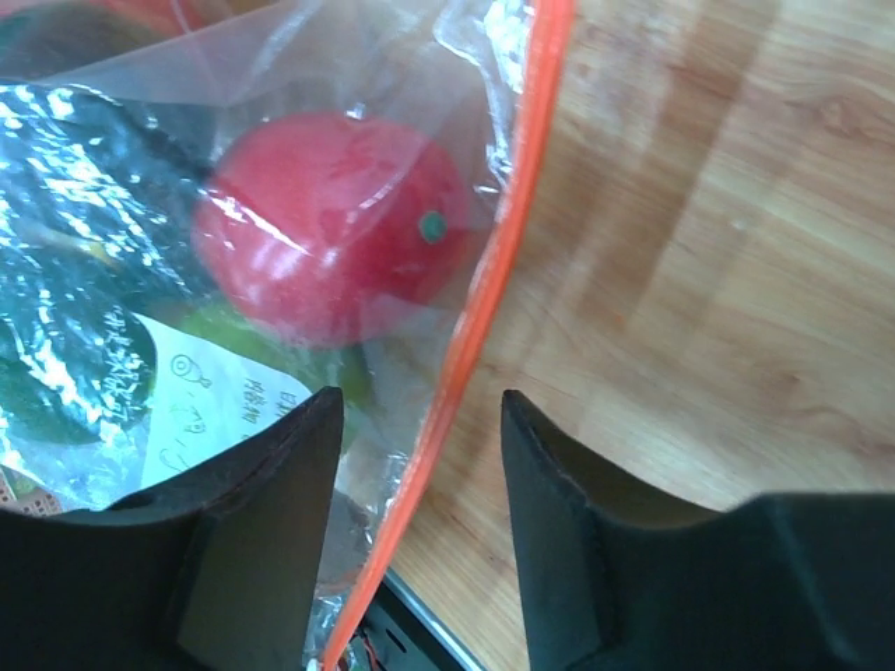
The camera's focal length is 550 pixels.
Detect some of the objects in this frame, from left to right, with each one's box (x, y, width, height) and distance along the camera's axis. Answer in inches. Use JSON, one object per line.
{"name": "clear plastic bag", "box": [0, 0, 534, 656], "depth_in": 5.2}
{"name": "dark green toy vegetable", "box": [0, 247, 157, 198], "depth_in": 6.6}
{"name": "dark green toy vegetable", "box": [0, 1, 214, 309], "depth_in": 5.5}
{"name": "red toy tomato", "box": [193, 115, 278, 232], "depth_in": 4.8}

